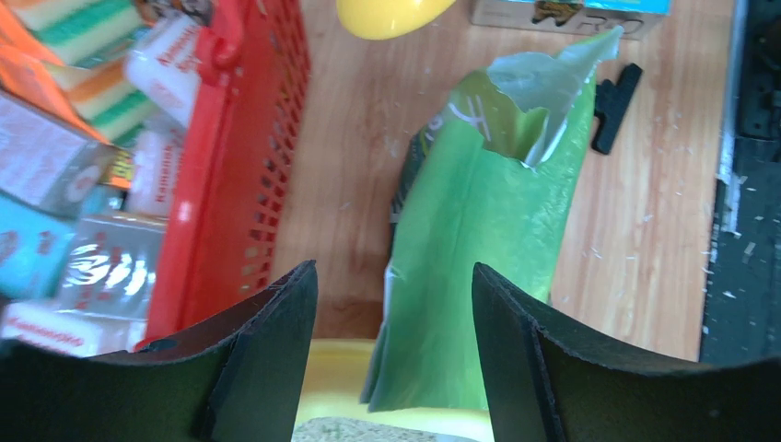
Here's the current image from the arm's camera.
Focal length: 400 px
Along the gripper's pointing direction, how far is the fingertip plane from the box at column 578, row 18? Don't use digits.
thirty-four centimetres
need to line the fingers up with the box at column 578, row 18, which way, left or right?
right
